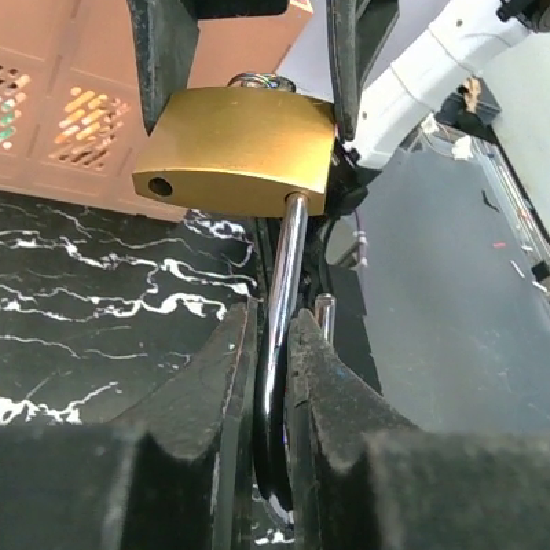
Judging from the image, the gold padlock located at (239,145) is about 2.2 in long.
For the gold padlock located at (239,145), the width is 1.5 in.
